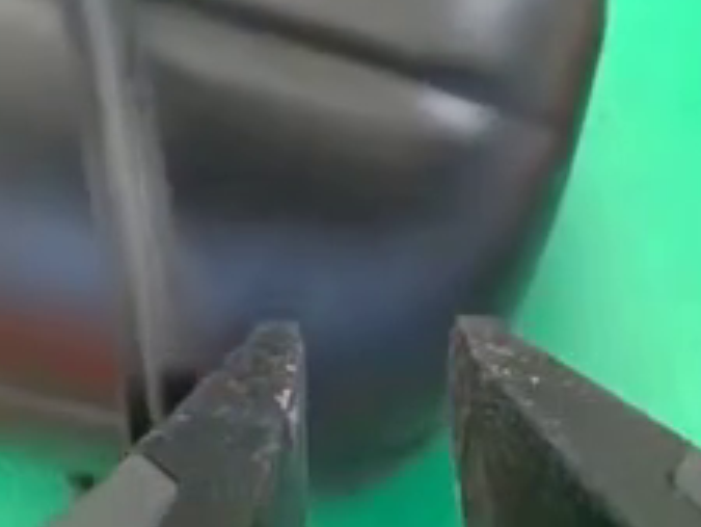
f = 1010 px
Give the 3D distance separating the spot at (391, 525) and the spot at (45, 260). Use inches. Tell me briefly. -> 5.5 in
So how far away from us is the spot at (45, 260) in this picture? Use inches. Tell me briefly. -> Around 5.3 in.
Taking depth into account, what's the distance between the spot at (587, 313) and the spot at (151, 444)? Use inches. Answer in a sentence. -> It comes to 7.8 in.
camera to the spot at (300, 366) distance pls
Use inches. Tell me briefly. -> 3.8 in from the camera.
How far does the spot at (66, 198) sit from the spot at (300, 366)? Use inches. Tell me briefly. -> About 2.1 in apart.
